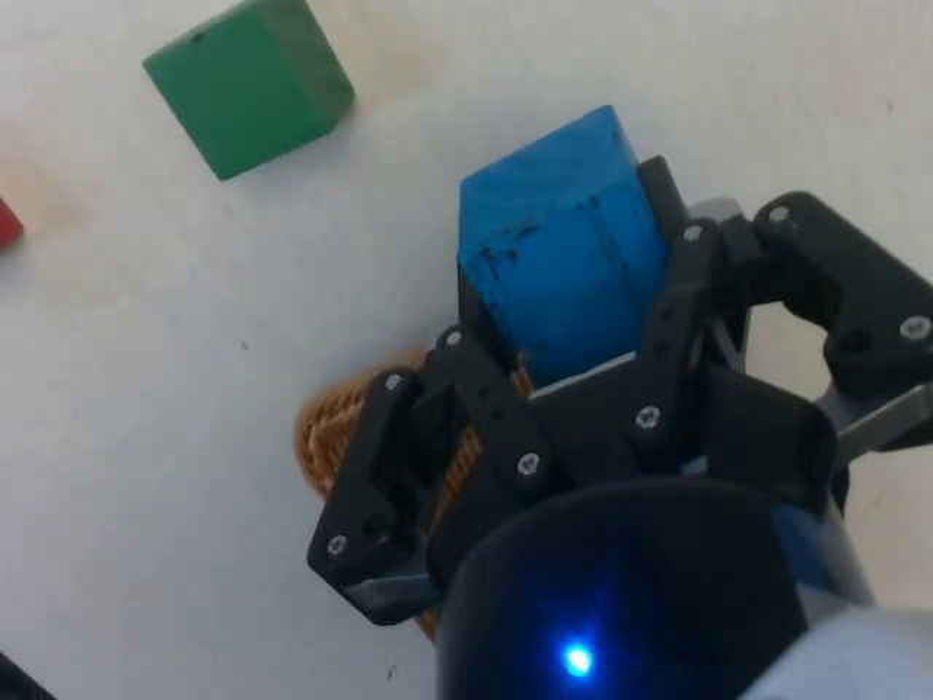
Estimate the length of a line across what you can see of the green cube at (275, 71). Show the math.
Physical size ≈ 6.6 cm
Opposite edges: (181, 124), (328, 43)
Apparent size = √((328 − 181)² + (124 − 43)²) = 168 px
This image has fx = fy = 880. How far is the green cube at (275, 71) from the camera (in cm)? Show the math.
Depth = focal length × physical size / apparent size = 880 × 6.6 / 168 = 34.6 cm
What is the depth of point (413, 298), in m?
0.41
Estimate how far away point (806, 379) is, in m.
0.42
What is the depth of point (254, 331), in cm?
43.1
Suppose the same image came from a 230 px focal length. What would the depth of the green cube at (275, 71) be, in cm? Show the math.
Depth = focal length × physical size / apparent size = 230 × 6.6 / 168 = 9.0 cm
